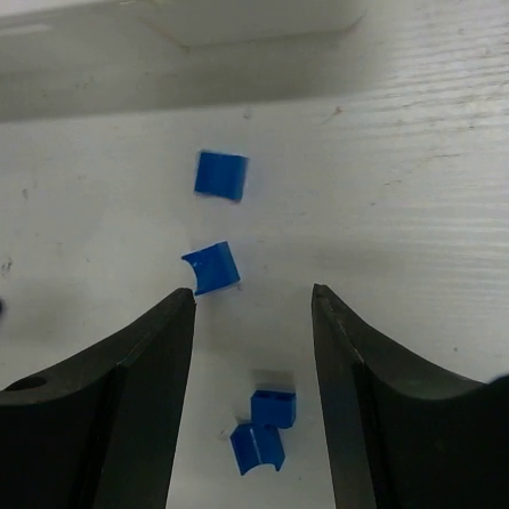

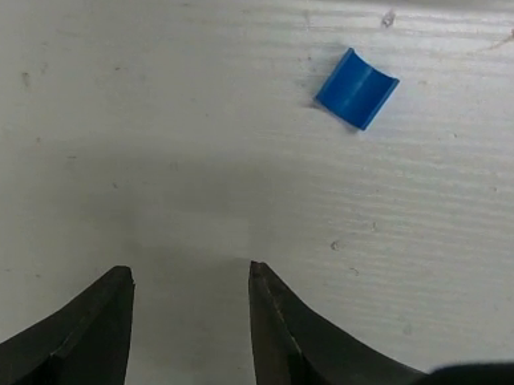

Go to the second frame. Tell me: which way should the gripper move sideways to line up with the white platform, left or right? Left.
